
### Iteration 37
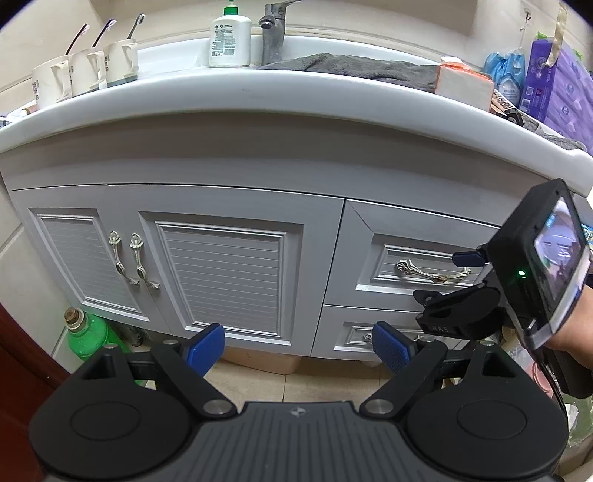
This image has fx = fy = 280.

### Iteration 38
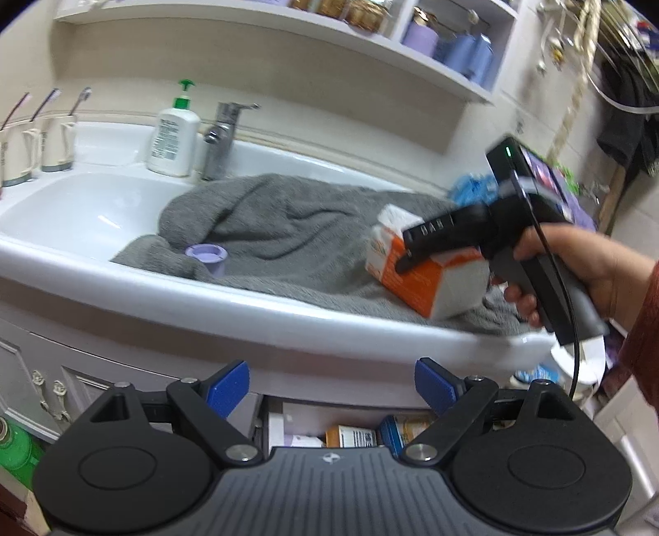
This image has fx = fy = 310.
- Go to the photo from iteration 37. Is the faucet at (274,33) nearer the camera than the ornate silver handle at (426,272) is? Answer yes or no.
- no
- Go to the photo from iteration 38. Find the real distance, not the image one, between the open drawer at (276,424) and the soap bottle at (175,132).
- That's roughly 52.6cm.
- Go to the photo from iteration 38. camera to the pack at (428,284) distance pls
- 31.5cm from the camera.
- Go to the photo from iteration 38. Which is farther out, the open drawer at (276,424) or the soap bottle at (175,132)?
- The soap bottle is further.
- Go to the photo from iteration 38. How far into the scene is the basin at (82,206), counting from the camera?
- It's about 40.8cm away.
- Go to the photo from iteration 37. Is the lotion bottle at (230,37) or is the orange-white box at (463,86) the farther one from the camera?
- The lotion bottle is the more distant one.
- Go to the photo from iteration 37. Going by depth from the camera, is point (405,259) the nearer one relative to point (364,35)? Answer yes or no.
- yes
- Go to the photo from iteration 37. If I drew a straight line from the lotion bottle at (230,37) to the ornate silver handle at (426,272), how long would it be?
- Estimated: 71.5cm.
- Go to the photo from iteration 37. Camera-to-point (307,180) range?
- It's roughly 31.5cm from the lens.
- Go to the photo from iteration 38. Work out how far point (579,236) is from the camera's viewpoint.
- It's 18.1cm away.
